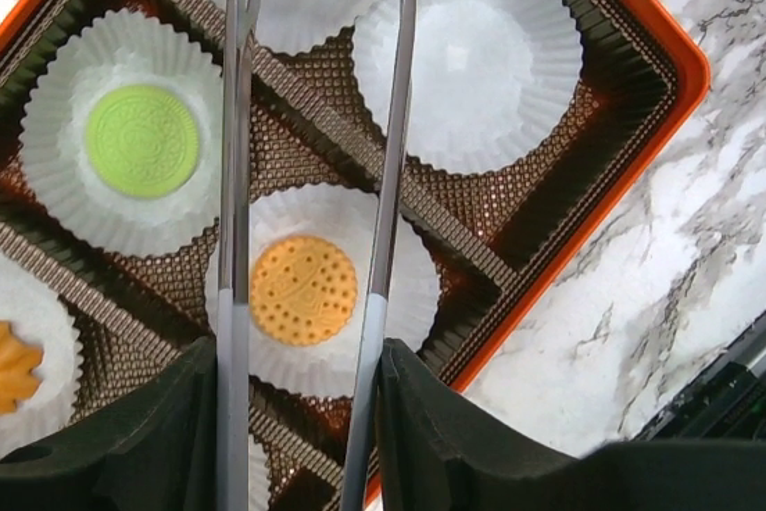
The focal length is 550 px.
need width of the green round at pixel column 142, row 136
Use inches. 1.7 inches
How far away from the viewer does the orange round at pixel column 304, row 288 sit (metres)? 0.235 metres
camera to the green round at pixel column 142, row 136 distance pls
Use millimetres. 218 millimetres
